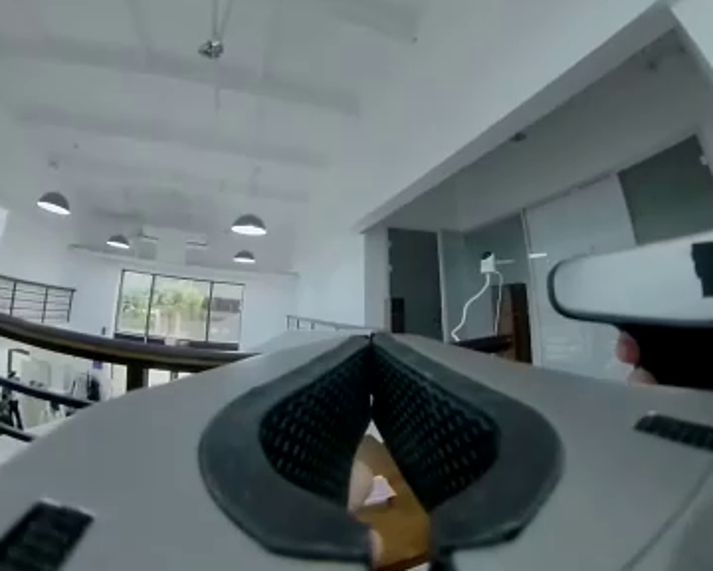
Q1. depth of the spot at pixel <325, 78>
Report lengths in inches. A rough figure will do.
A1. 112 in

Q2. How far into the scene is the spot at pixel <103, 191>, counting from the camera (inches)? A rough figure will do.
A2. 202 in

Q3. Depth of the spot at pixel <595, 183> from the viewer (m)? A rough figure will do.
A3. 2.52 m

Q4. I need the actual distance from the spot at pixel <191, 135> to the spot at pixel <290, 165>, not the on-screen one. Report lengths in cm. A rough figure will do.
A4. 167 cm

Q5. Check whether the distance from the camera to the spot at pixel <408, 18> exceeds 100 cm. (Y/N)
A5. Y

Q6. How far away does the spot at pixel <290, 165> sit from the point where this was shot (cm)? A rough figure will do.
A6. 463 cm

